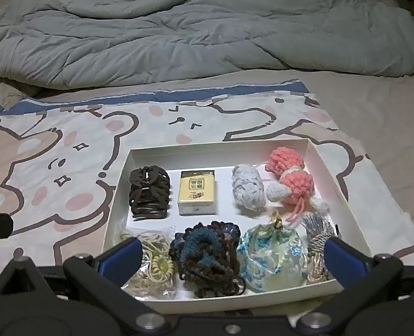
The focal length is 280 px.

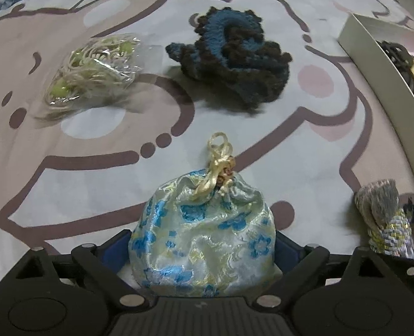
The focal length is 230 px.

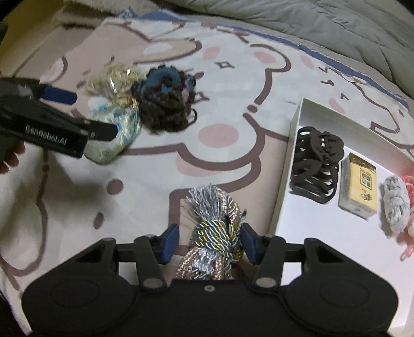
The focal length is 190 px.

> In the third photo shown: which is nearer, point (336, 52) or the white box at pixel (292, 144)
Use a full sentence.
Measured from the camera, the closer of point (336, 52) and the white box at pixel (292, 144) is the white box at pixel (292, 144).
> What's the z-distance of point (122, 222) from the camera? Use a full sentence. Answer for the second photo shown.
Relative to the camera, point (122, 222) sits at a depth of 0.150 m.
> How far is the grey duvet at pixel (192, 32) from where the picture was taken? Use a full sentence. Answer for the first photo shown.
By my estimate, the grey duvet at pixel (192, 32) is 0.870 m from the camera.
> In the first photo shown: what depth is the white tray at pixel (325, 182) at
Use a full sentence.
The camera is separated from the white tray at pixel (325, 182) by 0.418 m.
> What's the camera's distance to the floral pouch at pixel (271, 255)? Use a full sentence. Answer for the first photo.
The z-distance from the camera to the floral pouch at pixel (271, 255) is 0.320 m.
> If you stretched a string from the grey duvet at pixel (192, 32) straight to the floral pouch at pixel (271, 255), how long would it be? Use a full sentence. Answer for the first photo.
distance from the grey duvet at pixel (192, 32) to the floral pouch at pixel (271, 255) is roughly 0.796 m
